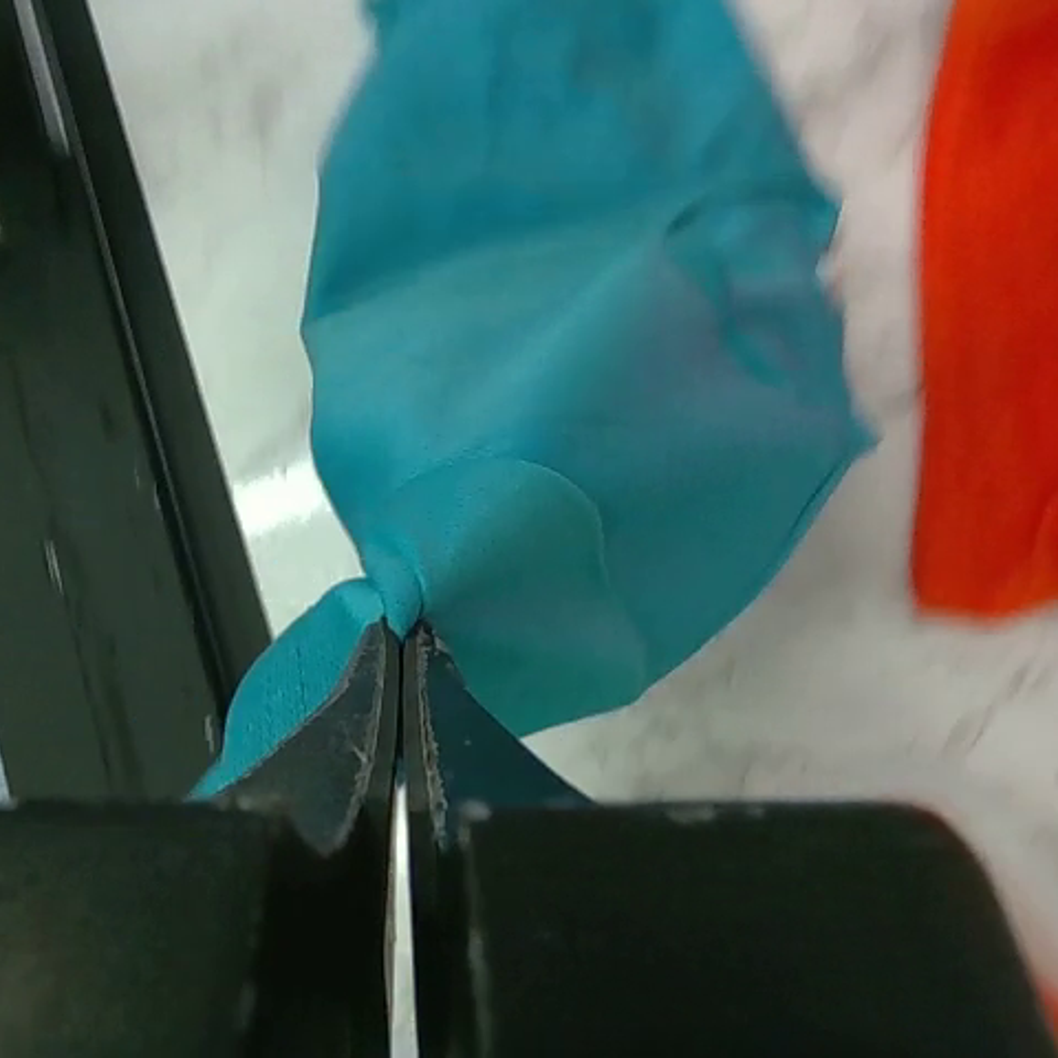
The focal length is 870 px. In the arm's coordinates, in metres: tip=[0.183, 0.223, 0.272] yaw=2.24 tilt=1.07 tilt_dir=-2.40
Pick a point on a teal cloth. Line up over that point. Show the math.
Teal cloth: at (587, 252)
Spot straight below the gripper: (483, 683)
Offset right in the image ≈ 0.053 m
Offset up in the image ≈ 0.184 m
Image right, in the arm's axes = (cos(yaw), sin(yaw)) = (cos(2.24), sin(2.24)) = (-0.620, 0.784)
Image up, in the arm's axes = (-sin(yaw), cos(yaw)) = (-0.784, -0.620)
Move = offset right * image right + offset up * image up = 0.053 * (-0.620, 0.784) + 0.184 * (-0.784, -0.620) = (-0.177, -0.073) m
New position = tip + move = (0.183, 0.223) + (-0.177, -0.073) = (0.006, 0.150) m
Length of the move = sqrt((-0.177)^2 + (-0.073)^2) = 0.191 m
Lined up to begin with (within 0.02 m)? 0.191 >= 0.02, so no
